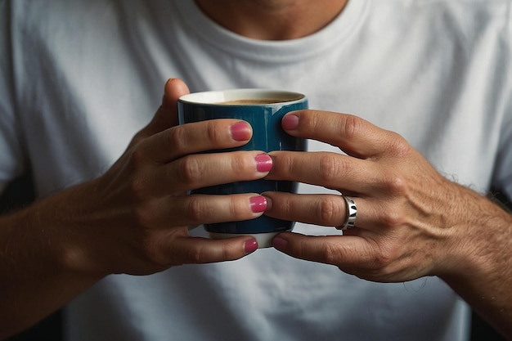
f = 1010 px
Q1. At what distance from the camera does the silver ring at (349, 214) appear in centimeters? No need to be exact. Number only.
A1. 67

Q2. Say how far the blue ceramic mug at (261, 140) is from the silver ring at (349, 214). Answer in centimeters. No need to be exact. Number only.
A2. 8

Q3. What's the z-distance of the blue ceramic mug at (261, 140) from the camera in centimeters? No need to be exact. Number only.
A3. 66

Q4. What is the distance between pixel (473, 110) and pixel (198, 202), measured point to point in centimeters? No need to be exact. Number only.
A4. 33

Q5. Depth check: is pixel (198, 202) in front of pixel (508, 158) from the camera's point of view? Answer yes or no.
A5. Yes

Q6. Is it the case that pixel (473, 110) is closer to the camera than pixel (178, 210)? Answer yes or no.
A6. No

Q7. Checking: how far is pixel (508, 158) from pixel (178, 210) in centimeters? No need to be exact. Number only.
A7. 37

